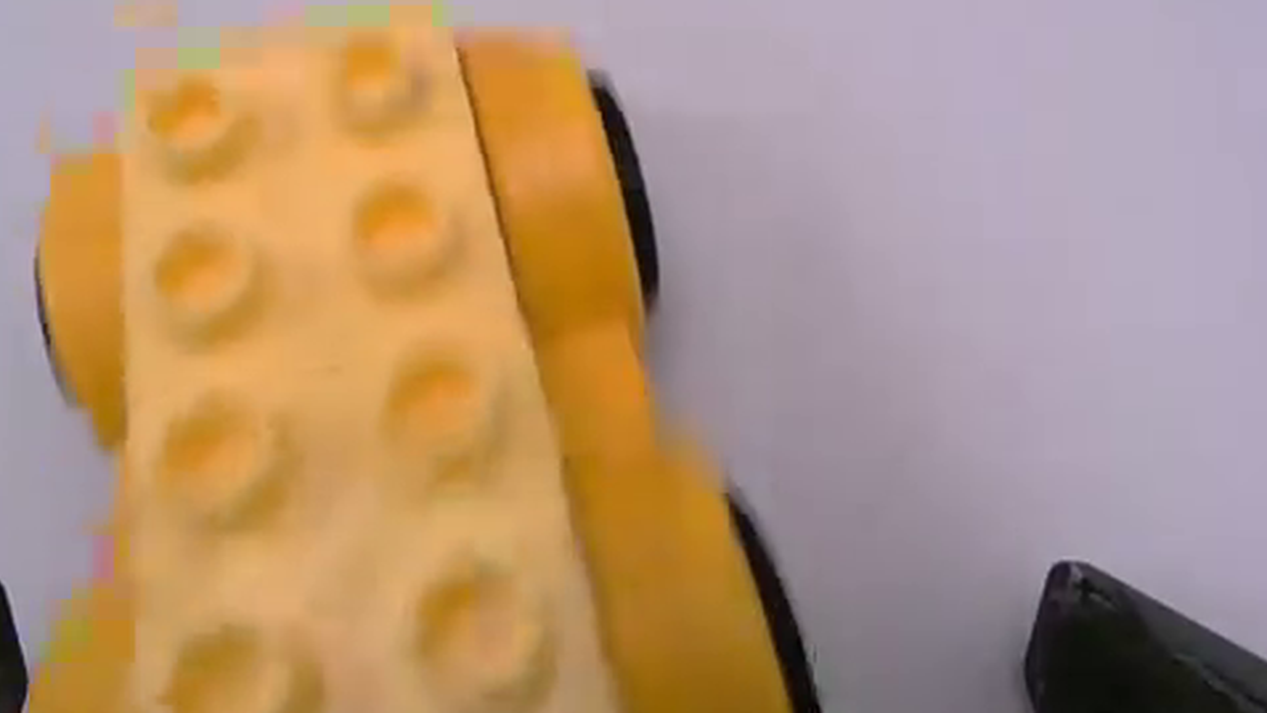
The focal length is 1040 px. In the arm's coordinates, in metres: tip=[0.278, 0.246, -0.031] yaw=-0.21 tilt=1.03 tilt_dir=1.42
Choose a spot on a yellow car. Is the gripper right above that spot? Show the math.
Yellow car: pixel (412, 425)
Going straight down, the gripper lands at: (527, 631)
Error right in the picture ≈ -0.006 m
Error up in the picture ≈ 0.008 m
Picture right, in the arm's axes = (cos(yaw), sin(yaw)) = (cos(-0.21), sin(-0.21)) = (0.978, -0.208)
Picture up, in the arm's axes = (-sin(yaw), cos(yaw)) = (0.208, 0.978)
Move = error right · picture right + error up · picture up = -0.006 · (0.978, -0.208) + 0.008 · (0.208, 0.978) = (-0.004, 0.009) m
New position = tip + move = (0.278, 0.246) + (-0.004, 0.009) = (0.274, 0.255) m
Distance to move = √((-0.004)² + 0.009²) = 0.010 m
Lined up (within 0.02 m)? 0.010 < 0.02, so yes
